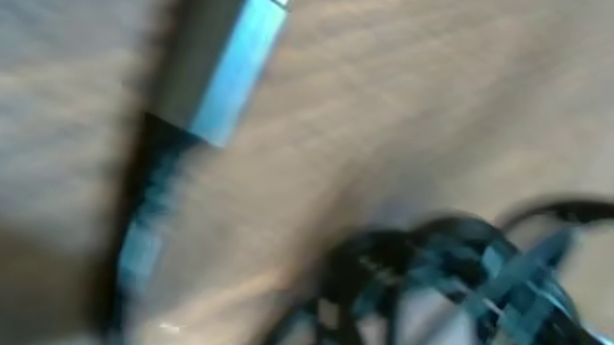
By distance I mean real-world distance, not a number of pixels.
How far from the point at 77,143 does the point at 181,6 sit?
23 mm

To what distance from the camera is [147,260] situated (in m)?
0.100

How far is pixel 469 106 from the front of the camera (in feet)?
0.630

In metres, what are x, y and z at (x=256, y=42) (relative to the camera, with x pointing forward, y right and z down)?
(0.090, -0.008, -0.020)

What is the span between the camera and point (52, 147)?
7.4cm

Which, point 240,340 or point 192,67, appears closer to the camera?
point 192,67

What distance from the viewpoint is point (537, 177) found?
35.3 centimetres

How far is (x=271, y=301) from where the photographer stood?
5.81 inches

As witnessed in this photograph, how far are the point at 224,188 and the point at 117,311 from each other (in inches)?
1.13

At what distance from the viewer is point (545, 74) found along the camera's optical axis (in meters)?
0.244

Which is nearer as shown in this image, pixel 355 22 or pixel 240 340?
pixel 355 22

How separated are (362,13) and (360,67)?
0.013m

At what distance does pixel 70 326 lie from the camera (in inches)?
3.66

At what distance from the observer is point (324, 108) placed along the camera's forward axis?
0.398 feet

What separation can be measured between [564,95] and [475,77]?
13.8 centimetres

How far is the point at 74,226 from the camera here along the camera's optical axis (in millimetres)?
83

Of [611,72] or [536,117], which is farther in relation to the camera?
[611,72]

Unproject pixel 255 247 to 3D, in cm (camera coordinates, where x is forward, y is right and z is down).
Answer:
(12.7, -1.1, 1.7)

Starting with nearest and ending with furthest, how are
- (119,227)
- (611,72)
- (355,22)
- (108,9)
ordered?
(108,9) < (119,227) < (355,22) < (611,72)

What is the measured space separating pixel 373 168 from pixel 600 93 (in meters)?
0.281

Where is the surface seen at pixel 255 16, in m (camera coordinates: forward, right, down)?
(0.086, -0.008, -0.023)

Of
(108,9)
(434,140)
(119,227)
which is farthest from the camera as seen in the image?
(434,140)

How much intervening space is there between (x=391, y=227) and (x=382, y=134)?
0.051m
